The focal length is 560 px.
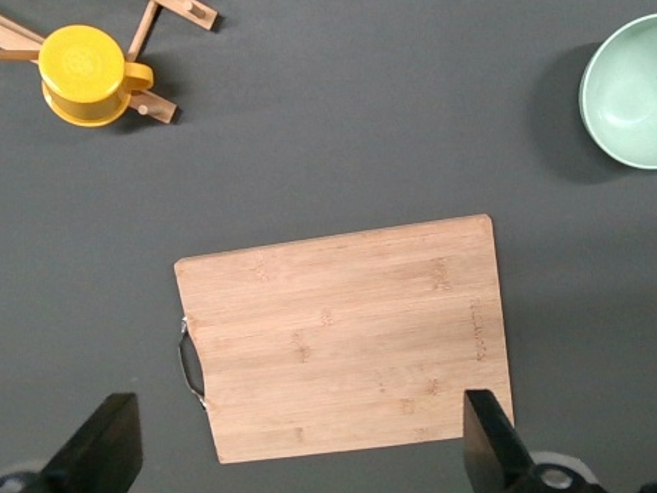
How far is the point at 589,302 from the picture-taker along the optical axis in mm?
575

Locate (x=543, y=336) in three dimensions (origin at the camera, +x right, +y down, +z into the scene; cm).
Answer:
(22.8, 9.5, 58.7)

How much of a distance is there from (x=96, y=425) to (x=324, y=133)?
452 millimetres

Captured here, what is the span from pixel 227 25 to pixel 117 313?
1.084ft

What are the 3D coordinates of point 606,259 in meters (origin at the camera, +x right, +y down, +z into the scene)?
(0.286, 0.013, 0.563)

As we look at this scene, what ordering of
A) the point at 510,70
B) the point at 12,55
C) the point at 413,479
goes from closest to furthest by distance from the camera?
the point at 12,55 → the point at 510,70 → the point at 413,479

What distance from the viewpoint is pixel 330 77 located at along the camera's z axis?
54.1 centimetres

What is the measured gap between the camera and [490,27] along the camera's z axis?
1.704ft

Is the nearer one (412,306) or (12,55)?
(12,55)

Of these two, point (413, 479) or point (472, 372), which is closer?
point (472, 372)

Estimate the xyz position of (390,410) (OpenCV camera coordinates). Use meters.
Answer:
(0.067, 0.177, 0.606)

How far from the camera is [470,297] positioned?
0.569 metres

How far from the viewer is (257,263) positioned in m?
0.579

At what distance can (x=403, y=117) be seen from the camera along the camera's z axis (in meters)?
0.545

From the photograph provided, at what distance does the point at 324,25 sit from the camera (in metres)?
0.530

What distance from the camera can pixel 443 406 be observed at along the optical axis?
1.972 ft

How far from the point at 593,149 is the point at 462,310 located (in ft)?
0.683

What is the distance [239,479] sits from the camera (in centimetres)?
65.2

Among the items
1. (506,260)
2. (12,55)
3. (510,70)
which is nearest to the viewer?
(12,55)

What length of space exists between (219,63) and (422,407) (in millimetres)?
417

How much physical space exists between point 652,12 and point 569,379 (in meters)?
0.379

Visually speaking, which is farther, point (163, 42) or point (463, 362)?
point (463, 362)

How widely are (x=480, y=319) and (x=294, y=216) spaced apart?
0.721ft
